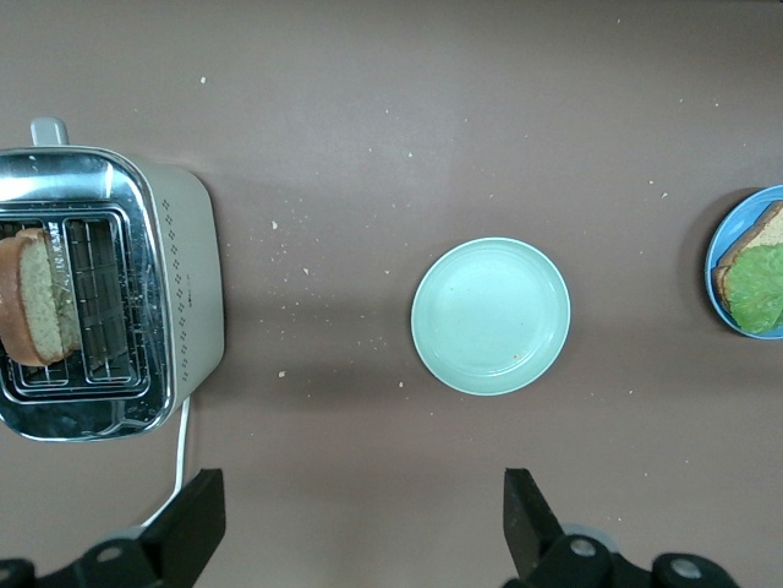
Query: The bread slice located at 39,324 is the goal; which way does the pale green plate located at 491,317 move relative to the camera: farther or closer?
Result: Closer.
Query: On the screen, to get to the bread slice, which vertical direction does the toaster need to take?
Result: Down.
Query: From the camera's view, to reach the ruffled lettuce leaf, which way must the pale green plate located at 491,317 travel horizontally?
Result: Right.
